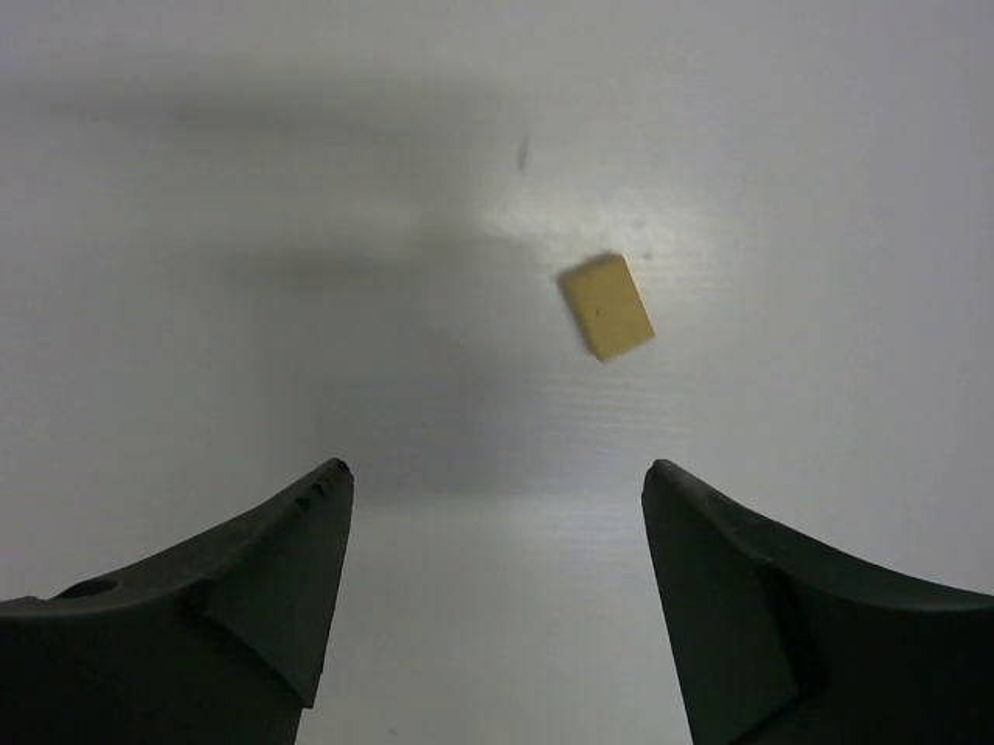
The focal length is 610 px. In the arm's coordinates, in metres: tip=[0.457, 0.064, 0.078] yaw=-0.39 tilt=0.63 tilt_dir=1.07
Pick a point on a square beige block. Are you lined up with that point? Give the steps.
Square beige block: pixel (598, 287)
Where the gripper would land if lowered vertically: (481, 393)
Offset right in the picture ≈ 0.041 m
Offset up in the picture ≈ 0.040 m
Picture right, in the arm's axes = (cos(yaw), sin(yaw)) = (cos(-0.39), sin(-0.39)) = (0.925, -0.380)
Picture up, in the arm's axes = (-sin(yaw), cos(yaw)) = (0.380, 0.925)
Move = offset right × picture right + offset up × picture up = 0.041 × (0.925, -0.380) + 0.040 × (0.380, 0.925) = (0.053, 0.021) m
Target = tip + move = (0.457, 0.064) + (0.053, 0.021) = (0.510, 0.085) m
Length of the move = √(0.053² + 0.021²) = 0.057 m
Lined up (within 0.02 m)? 0.057 ≥ 0.02, so no
